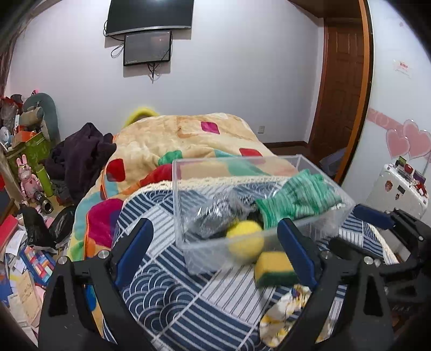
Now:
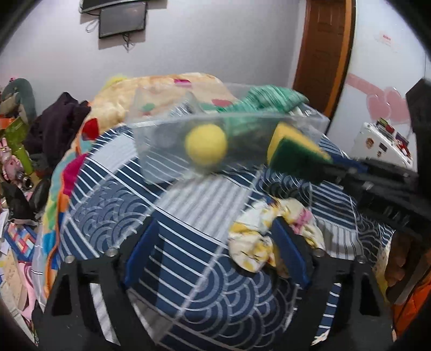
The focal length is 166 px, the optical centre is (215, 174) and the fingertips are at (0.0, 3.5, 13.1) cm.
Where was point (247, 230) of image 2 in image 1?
[274, 321]
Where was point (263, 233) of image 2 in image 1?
[285, 320]
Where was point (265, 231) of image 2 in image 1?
[287, 318]
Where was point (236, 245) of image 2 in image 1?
[265, 331]
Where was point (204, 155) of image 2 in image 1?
[244, 256]
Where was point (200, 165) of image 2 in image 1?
[239, 259]
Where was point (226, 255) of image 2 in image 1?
[256, 334]
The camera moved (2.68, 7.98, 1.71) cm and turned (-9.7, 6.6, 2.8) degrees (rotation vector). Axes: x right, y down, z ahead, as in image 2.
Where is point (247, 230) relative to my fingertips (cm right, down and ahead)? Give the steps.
Same point in image 1: (274, 321)
Lens distortion: too large to triangulate
Depth ~ 11.9 cm
Right of the camera ~ 2.4 cm
Down from the camera ~ 4.2 cm
Offset = (right, down, depth) - fingertips = (2.4, 4.2, 11.9) - (0.0, 3.5, 13.1) = (2.4, 0.7, -1.2) cm
Between the fingers? maybe
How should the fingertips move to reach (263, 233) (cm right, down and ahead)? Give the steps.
Same point in image 1: (285, 320)
Lens distortion: too large to triangulate
Depth ~ 11.7 cm
Right of the camera ~ 3.6 cm
Down from the camera ~ 4.4 cm
Offset = (right, down, depth) - fingertips = (3.6, 4.4, 11.7) - (0.0, 3.5, 13.1) = (3.6, 0.9, -1.4) cm
Between the fingers? maybe
